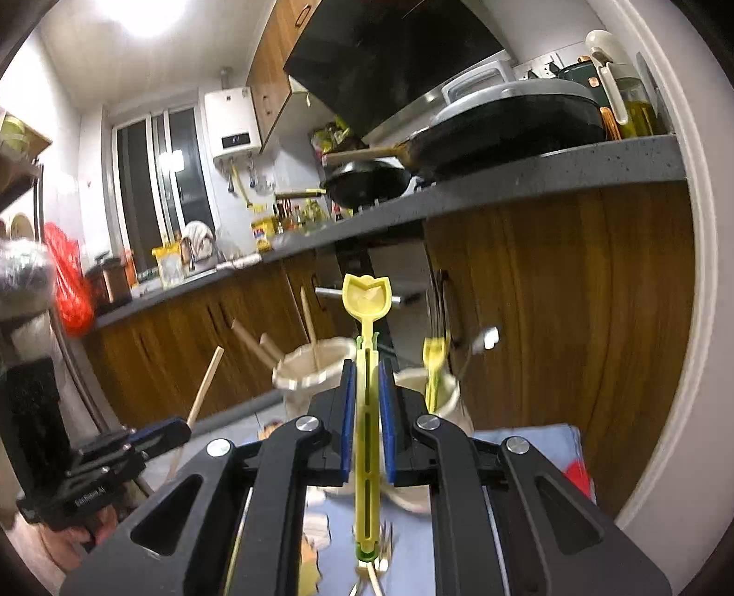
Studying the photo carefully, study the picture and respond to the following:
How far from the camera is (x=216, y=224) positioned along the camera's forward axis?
1708mm

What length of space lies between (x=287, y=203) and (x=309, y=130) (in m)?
0.522

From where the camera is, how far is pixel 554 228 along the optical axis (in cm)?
28.5

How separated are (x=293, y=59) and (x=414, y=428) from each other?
4.864 ft

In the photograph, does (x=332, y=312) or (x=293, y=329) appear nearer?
(x=332, y=312)

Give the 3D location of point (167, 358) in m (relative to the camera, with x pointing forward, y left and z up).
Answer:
(1.134, 0.980, -0.296)

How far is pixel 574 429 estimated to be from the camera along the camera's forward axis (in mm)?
238

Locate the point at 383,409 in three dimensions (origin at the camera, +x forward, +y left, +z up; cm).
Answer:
(9.4, -0.6, -3.9)

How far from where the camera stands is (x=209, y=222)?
69.83 inches

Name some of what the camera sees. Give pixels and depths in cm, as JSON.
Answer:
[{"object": "apparently forward-pointing yellow spoon", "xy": [367, 302], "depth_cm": 14.2}]

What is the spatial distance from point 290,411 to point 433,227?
0.371 meters

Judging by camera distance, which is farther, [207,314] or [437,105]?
[207,314]

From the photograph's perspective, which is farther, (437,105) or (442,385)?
(437,105)

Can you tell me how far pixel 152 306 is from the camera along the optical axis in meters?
1.087

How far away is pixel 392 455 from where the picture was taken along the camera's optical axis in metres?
0.072

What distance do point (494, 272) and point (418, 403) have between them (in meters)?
0.353

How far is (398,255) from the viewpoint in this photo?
58.1 cm

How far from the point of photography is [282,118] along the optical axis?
133.5cm
